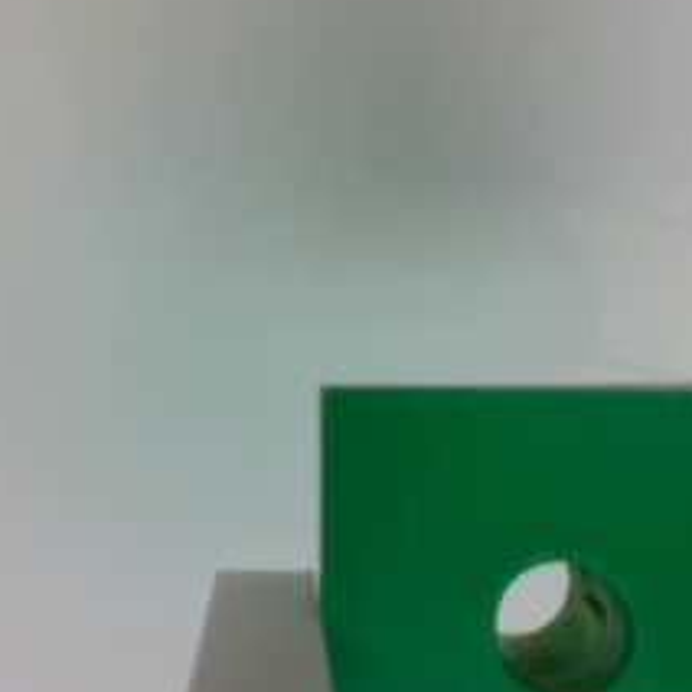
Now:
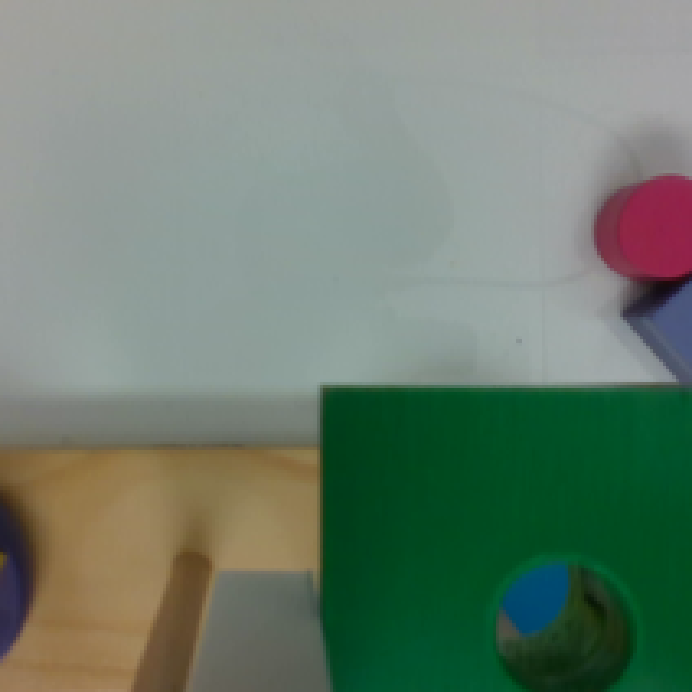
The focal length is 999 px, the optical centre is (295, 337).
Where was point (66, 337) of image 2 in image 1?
out of view
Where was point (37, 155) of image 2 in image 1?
out of view
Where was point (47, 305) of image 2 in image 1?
out of view
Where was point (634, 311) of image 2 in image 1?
out of view
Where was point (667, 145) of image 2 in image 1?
out of view
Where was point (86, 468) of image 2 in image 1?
out of view
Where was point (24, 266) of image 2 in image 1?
out of view
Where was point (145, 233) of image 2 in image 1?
out of view
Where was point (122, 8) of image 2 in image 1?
out of view
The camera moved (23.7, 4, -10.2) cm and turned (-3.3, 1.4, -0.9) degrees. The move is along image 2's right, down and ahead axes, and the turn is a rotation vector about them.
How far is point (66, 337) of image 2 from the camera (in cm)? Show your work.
Same point in image 1: out of view, so can't triangulate
Estimated depth ≈ 36.7 cm
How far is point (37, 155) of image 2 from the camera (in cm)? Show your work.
Same point in image 1: out of view, so can't triangulate
Estimated depth ≈ 36.2 cm
